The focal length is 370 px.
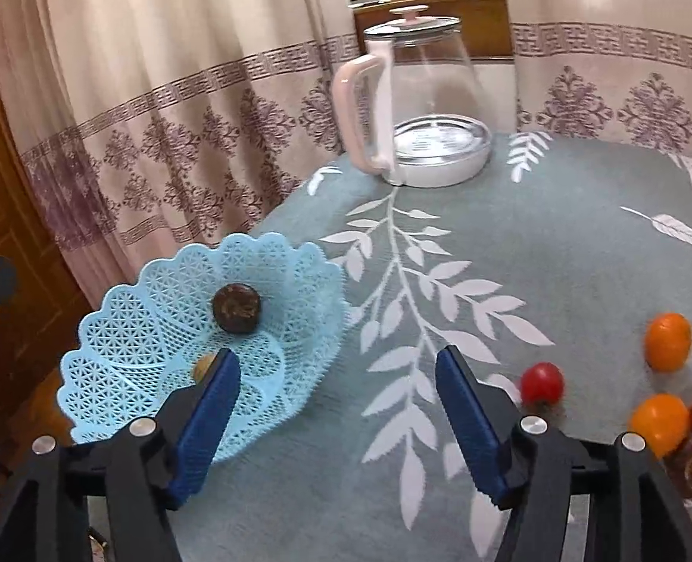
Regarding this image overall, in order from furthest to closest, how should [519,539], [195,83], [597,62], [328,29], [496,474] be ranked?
1. [195,83]
2. [328,29]
3. [597,62]
4. [496,474]
5. [519,539]

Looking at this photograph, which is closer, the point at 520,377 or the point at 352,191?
the point at 520,377

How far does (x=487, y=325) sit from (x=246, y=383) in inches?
6.90

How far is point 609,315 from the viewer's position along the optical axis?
0.223m

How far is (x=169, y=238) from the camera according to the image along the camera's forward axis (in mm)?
1109

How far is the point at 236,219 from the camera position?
0.884 meters

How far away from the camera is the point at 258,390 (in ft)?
0.781

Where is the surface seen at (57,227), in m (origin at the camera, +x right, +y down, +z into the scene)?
(-1.155, -0.193, 1.125)

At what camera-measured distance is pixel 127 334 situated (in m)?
0.264

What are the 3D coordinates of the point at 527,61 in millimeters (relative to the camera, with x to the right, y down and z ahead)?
(261, -307, 405)

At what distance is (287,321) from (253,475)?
12.0cm

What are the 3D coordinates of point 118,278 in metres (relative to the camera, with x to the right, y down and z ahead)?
(-0.905, 0.002, 1.261)

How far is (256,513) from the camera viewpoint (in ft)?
0.579

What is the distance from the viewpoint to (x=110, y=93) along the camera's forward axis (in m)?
0.813

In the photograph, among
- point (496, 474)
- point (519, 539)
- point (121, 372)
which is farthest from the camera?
point (121, 372)

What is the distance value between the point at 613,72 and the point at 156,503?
2.128 feet

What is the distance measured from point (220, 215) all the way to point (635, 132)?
0.875 metres

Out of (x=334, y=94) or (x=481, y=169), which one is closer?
(x=334, y=94)

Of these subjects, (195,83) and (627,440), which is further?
(195,83)

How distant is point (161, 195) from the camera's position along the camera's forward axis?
3.066 feet

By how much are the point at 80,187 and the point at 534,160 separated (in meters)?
1.417

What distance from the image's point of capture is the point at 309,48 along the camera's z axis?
522 millimetres

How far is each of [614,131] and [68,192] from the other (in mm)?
1593
